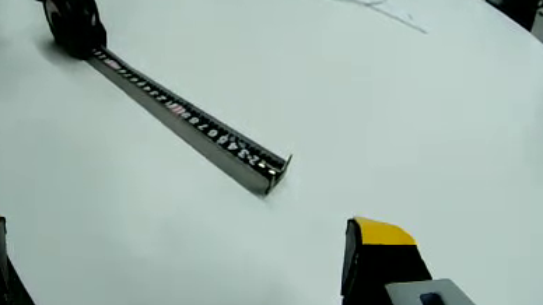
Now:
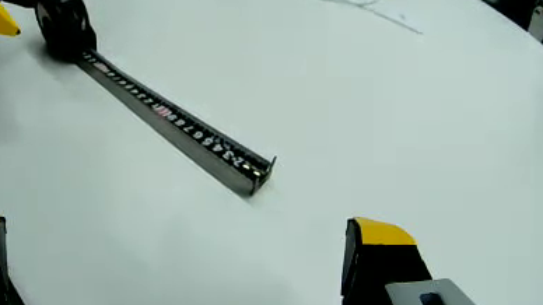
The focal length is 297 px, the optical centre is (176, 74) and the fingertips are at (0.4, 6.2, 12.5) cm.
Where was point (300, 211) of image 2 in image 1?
[313, 210]
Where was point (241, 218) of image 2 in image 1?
[252, 217]
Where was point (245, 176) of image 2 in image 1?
[261, 175]
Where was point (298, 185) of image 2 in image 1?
[313, 183]
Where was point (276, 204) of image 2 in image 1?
[288, 203]
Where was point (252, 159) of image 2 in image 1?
[268, 158]
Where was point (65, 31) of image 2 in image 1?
[74, 27]
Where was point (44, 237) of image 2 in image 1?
[53, 235]
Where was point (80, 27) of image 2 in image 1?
[90, 23]
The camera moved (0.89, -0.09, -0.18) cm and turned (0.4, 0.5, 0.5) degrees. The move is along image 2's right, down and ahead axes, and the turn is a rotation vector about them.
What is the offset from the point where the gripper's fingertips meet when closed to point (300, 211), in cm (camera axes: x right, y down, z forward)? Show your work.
In image 1: (313, 210)
Lens distortion: too large to triangulate
Estimated depth: about 17.3 cm
Right of the camera: about 8.4 cm
Down from the camera: about 9.3 cm
From the fingertips = (right, down, depth) - fingertips = (8.4, 9.3, 17.3) - (0.4, 6.2, 12.5) = (8.0, 3.1, 4.8) cm
Is that point where the fingertips would close? no
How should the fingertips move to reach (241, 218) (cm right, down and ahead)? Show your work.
In image 1: (252, 217)
Lens distortion: too large to triangulate
Estimated depth: about 17.3 cm
Right of the camera: about 4.2 cm
Down from the camera: about 9.4 cm
From the fingertips = (right, down, depth) - fingertips = (4.2, 9.4, 17.3) - (0.4, 6.2, 12.5) = (3.8, 3.2, 4.8) cm
Is that point where the fingertips would close? no
